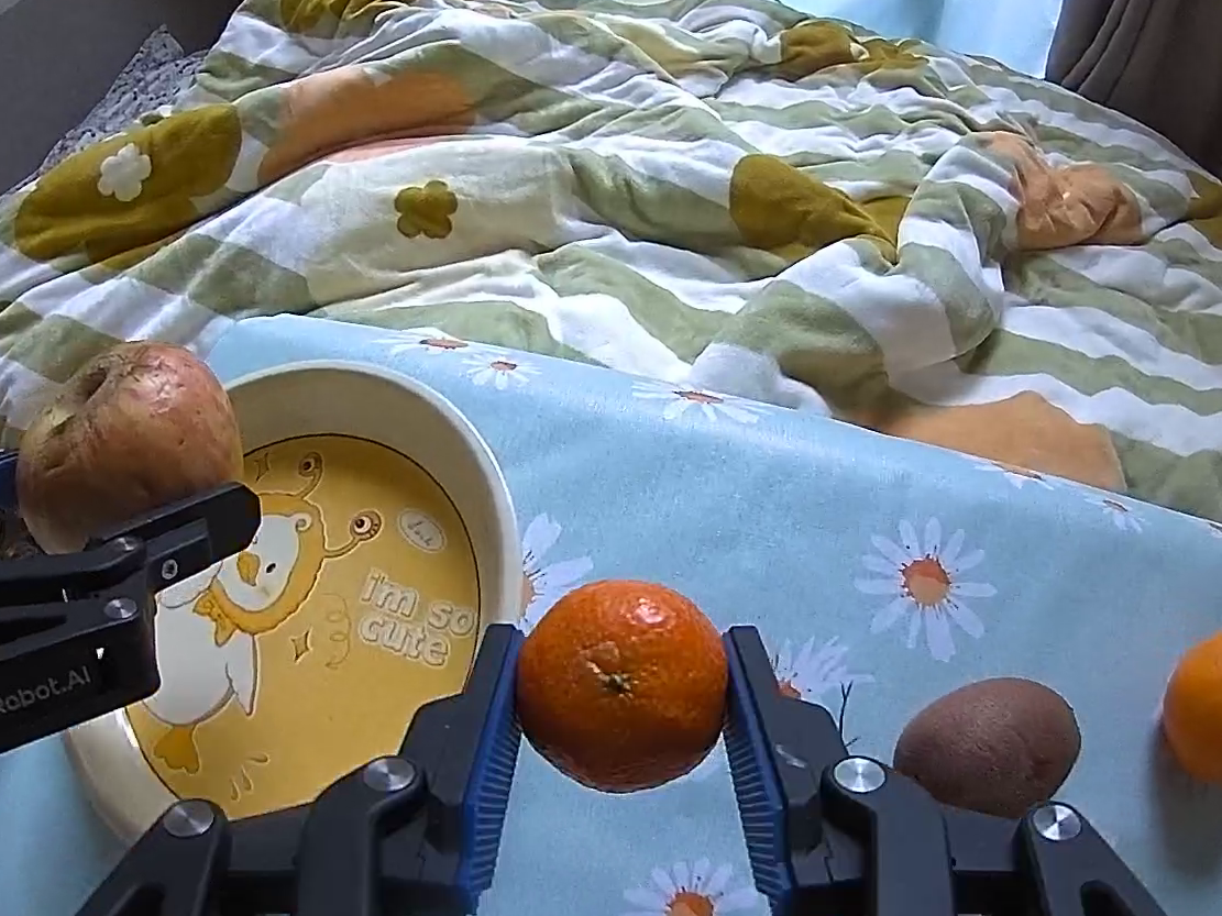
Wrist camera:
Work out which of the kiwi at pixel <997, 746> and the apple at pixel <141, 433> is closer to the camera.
apple

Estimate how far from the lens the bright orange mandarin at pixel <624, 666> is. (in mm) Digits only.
99

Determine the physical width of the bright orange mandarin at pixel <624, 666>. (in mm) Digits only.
33

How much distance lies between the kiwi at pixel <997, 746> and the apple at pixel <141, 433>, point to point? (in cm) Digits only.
24.5

